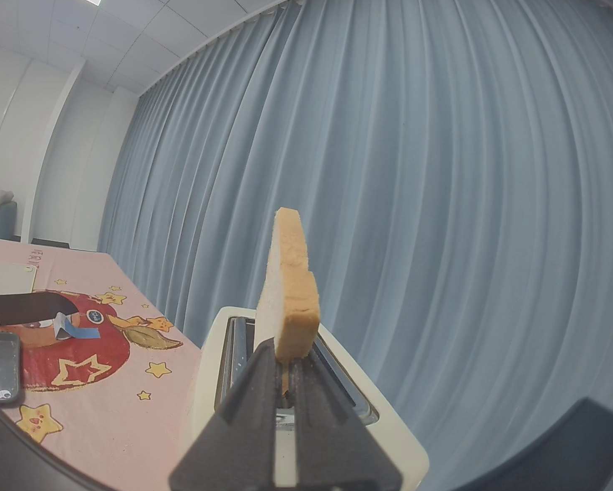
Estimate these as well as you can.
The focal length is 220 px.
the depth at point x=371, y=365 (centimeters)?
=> 67.5 centimeters
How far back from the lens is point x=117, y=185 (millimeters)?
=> 2309 millimeters
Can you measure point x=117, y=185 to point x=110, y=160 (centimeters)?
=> 72.0 centimeters
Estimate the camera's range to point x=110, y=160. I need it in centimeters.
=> 249.3 centimeters
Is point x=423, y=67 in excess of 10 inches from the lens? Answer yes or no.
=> yes
